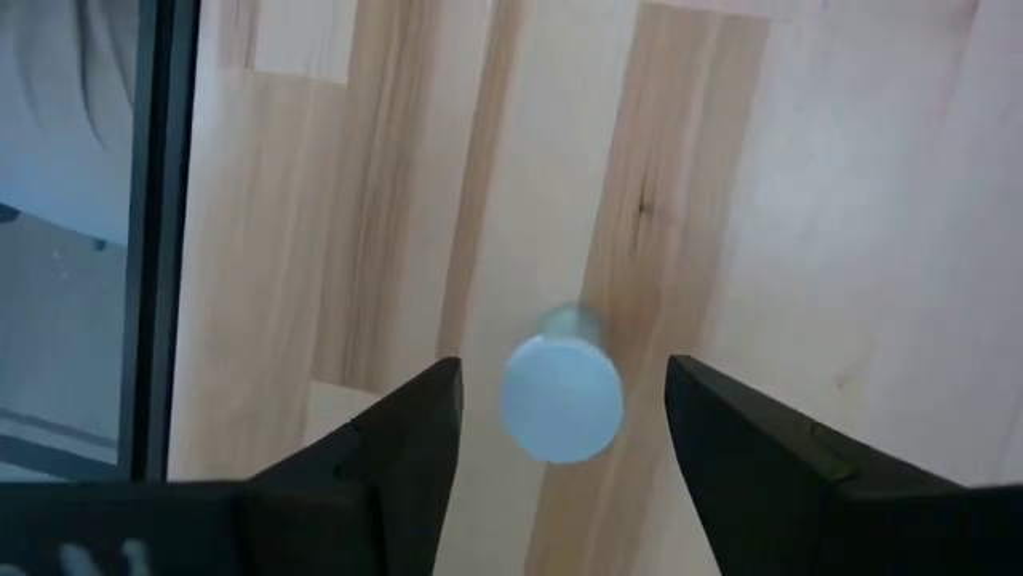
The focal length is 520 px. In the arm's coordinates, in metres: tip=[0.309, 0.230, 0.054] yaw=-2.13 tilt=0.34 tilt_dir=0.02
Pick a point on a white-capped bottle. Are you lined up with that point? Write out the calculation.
White-capped bottle: pixel (561, 399)
Going straight down, the gripper lands at: (568, 378)
Offset right in the image: about -0.001 m
Offset up in the image: about -0.004 m
Image right, in the arm's axes = (cos(yaw), sin(yaw)) = (cos(-2.13), sin(-2.13)) = (-0.531, -0.848)
Image up, in the arm's axes = (-sin(yaw), cos(yaw)) = (0.848, -0.531)
Move = offset right * image right + offset up * image up = -0.001 * (-0.531, -0.848) + (-0.004) * (0.848, -0.531) = (-0.003, 0.003) m
New position = tip + move = (0.309, 0.230) + (-0.003, 0.003) = (0.306, 0.233) m
Length of the move = sqrt((-0.003)^2 + 0.003^2) = 0.004 m
Lined up (within 0.02 m)? 0.004 < 0.02, so yes
